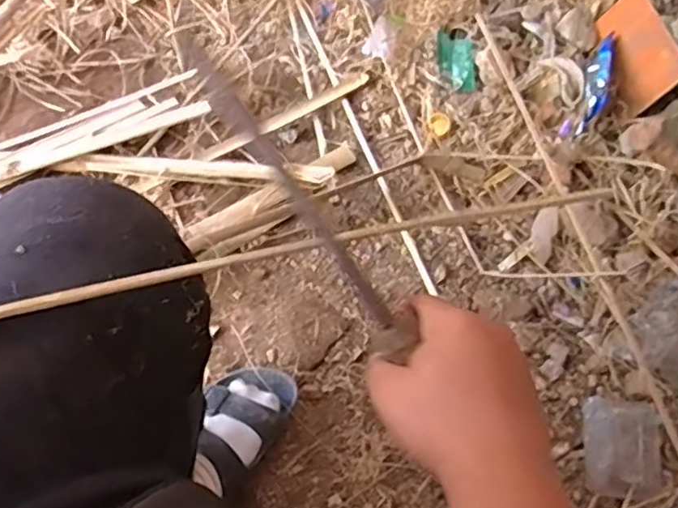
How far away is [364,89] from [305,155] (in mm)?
152

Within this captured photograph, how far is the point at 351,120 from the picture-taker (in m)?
1.028

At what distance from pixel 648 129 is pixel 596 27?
24.4 centimetres

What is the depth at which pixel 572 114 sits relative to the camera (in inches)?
39.18

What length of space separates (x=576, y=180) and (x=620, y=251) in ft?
0.406

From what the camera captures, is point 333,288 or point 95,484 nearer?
point 95,484

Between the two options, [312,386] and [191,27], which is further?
[191,27]

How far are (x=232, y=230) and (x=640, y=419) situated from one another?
0.591 metres

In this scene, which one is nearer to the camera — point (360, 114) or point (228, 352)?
point (228, 352)

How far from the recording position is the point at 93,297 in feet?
1.198

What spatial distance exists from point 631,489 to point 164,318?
1.993 ft

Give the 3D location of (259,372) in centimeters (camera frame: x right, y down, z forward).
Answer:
(-10.1, 15.1, 79.2)

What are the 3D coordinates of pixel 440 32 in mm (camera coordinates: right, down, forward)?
(169, -369, 1050)

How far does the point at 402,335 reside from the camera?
35.8cm

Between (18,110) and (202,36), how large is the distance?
328 mm

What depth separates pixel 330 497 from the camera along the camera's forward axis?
74.5 cm

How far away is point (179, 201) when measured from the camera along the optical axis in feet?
3.091

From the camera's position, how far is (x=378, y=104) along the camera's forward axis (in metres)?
1.031

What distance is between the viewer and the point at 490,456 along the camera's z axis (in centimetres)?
28.5

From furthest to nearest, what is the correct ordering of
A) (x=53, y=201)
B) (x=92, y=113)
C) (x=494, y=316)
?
(x=92, y=113) → (x=494, y=316) → (x=53, y=201)

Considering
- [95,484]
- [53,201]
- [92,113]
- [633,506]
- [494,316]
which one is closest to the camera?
[95,484]

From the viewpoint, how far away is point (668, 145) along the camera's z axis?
92.6 centimetres

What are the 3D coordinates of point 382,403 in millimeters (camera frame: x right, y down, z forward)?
(24, 82, 340)
